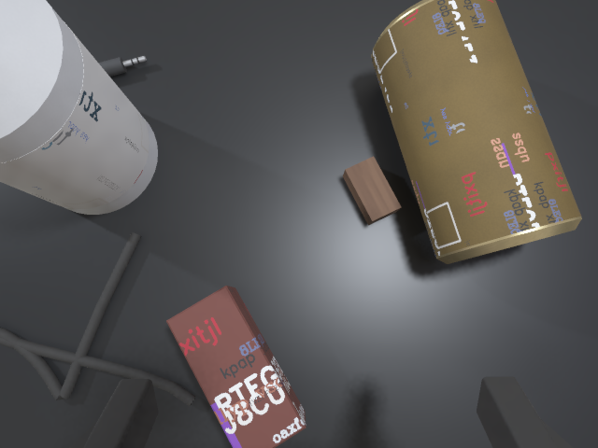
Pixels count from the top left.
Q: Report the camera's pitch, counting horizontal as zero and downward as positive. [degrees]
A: 79 deg
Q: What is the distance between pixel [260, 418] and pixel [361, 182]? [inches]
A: 5 inches
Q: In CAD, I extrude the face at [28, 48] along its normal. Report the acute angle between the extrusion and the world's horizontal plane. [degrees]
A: 37 deg
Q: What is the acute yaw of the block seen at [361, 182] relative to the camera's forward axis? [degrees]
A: 27 deg
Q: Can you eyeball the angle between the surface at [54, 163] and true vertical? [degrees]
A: 0 deg
